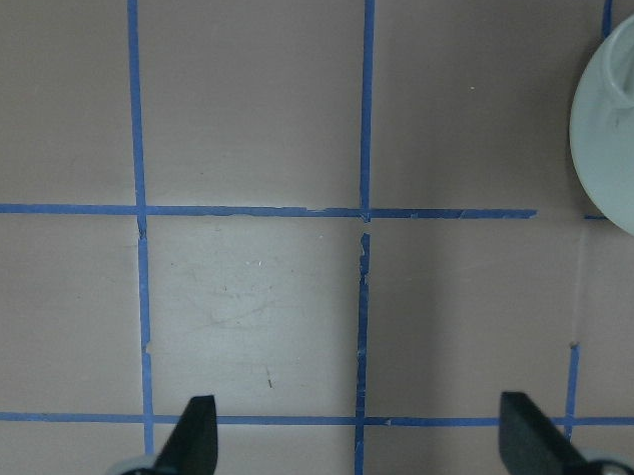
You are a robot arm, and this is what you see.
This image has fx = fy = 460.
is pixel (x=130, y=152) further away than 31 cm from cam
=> yes
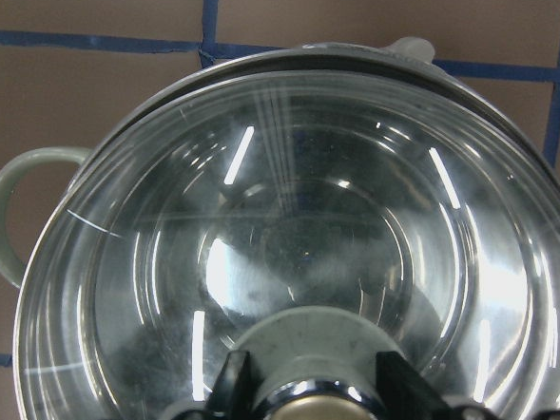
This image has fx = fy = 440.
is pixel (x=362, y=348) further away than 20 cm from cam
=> no
